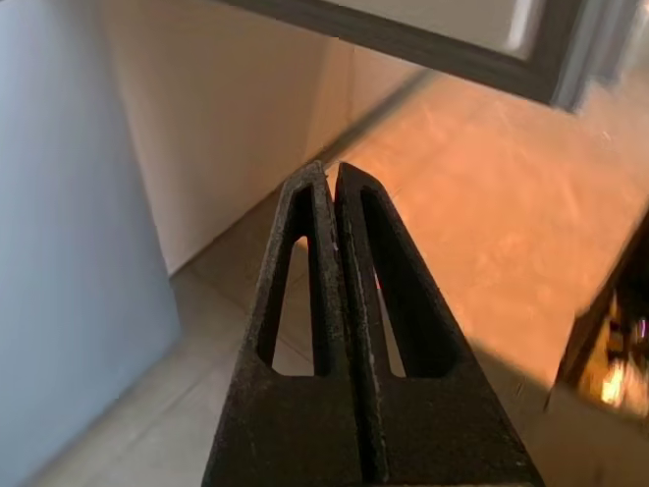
Which is further into the scene, the point at (30, 449) or the point at (559, 327)?
=> Comparing the point at (30, 449) with the point at (559, 327), the object at greater depth is the point at (559, 327).
Estimate the camera's range to the point at (634, 371). (in meters)
=> The point at (634, 371) sits 1.193 m from the camera.
For this image, determine the depth of the point at (110, 333). (in meters)
=> Looking through the camera, the point at (110, 333) is about 1.018 m away.
the depth at the point at (77, 244) in meters?
=> The point at (77, 244) lies at roughly 0.867 m from the camera.
Tell me the distance from the viewpoint to the point at (2, 332). (in meters)
=> The point at (2, 332) appears at a camera distance of 0.826 m.
Depth estimate for the point at (502, 276), please. (in meters)
=> Along the camera's viewing axis, the point at (502, 276) is 1.351 m out.
